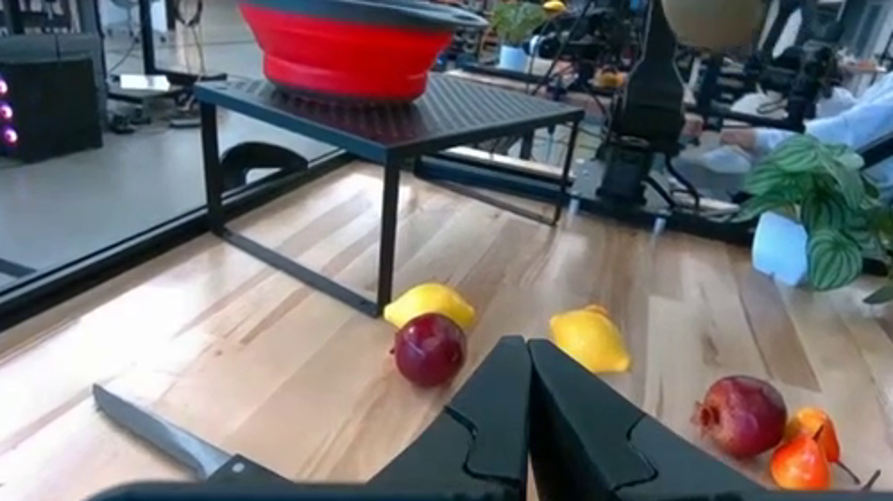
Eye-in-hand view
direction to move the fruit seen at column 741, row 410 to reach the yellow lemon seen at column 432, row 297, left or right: left
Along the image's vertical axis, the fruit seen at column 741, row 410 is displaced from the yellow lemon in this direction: down.
